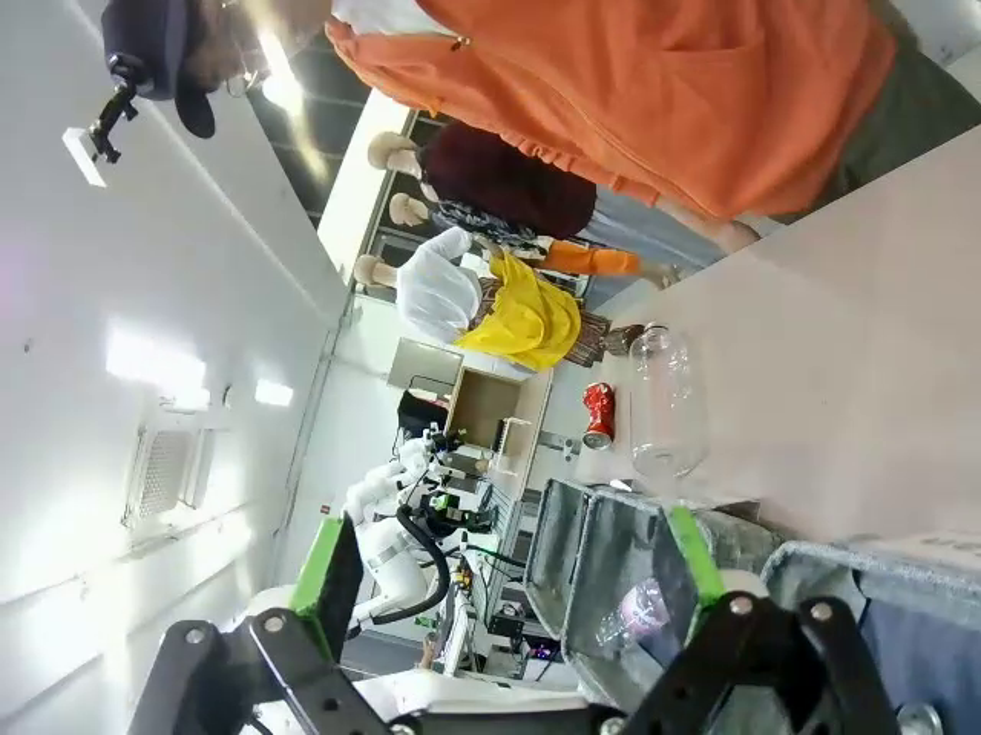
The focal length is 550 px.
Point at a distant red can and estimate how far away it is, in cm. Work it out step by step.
Pixel: (598, 415)
Opposite edges: (599, 383), (599, 447)
Size in the image = 447 - 383 = 64 px
Physical size ≈ 12.2 cm
Depth = focal length × physical size / size in the image = 550 × 12.2 / 64 = 104.8 cm
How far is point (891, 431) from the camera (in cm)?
34.0
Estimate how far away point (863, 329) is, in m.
0.396
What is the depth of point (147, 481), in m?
2.479
